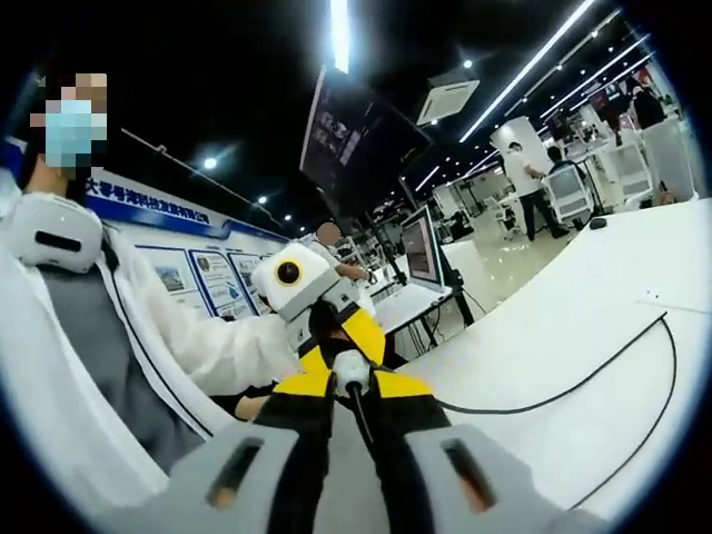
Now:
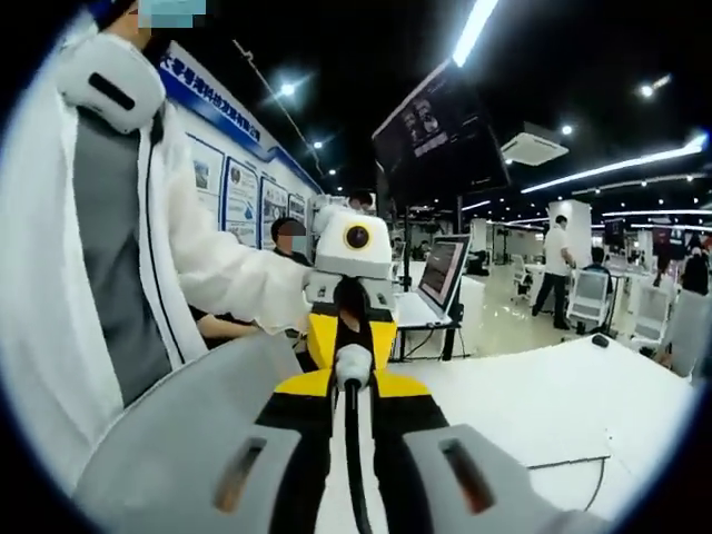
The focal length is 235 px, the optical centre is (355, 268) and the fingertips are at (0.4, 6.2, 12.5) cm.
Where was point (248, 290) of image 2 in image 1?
[251, 359]
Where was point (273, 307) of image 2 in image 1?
[276, 362]
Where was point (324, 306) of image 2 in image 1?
[306, 345]
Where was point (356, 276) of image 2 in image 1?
[317, 298]
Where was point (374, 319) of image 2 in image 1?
[345, 320]
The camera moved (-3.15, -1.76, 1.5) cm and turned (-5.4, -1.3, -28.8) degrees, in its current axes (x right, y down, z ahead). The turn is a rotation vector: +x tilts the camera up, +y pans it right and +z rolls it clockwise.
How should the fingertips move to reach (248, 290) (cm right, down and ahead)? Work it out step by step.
Match in image 1: (251, 359)
Lens distortion: too large to triangulate
Depth ≈ 32.3 cm
Right of the camera ≈ -15.8 cm
Down from the camera ≈ 3.3 cm
From the fingertips = (right, down, depth) − fingertips = (-15.8, 3.3, 32.3) − (0.4, 6.2, 12.5) = (-16.2, -2.9, 19.8) cm
Would closing now pinch that exact spot? no
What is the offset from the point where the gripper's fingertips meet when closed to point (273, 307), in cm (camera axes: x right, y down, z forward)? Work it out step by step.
Match in image 1: (276, 362)
Lens distortion: too large to triangulate
Depth ≈ 33.6 cm
Right of the camera ≈ -12.4 cm
Down from the camera ≈ 5.9 cm
From the fingertips = (right, down, depth) − fingertips = (-12.4, 5.9, 33.6) − (0.4, 6.2, 12.5) = (-12.8, -0.3, 21.1) cm
Would closing now pinch that exact spot? no
